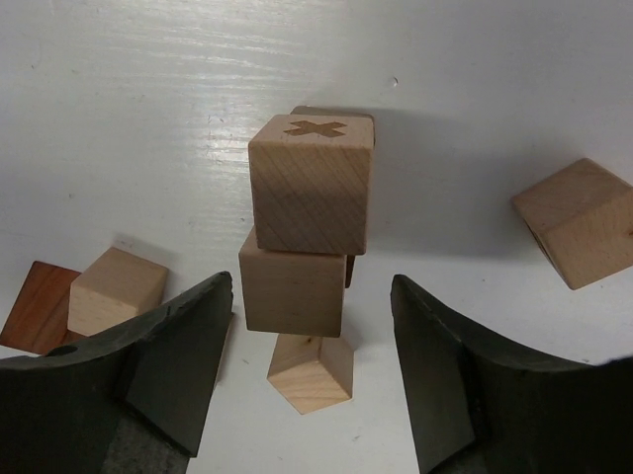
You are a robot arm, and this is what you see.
- How far should the hand move laterally to line up with the tan block seen at (x=293, y=291) (cm)?
- Left by 0.3 centimeters.
- Lateral offset direction of the tan cube relative to the TCP: left or right?
[1] right
[2] left
- 1
- Euclidean distance, fingertips → the tower?
[1] 2.8 centimeters
[2] 1.6 centimeters
[3] 5.0 centimeters
- 3
- What's the range from the camera to the tan cube?
[1] 19.0 centimeters
[2] 12.5 centimeters
- 2
- Measure how far the turned block seen at (x=310, y=373) is from the gripper's fingertips.
[1] 2.8 centimeters
[2] 5.0 centimeters
- 2
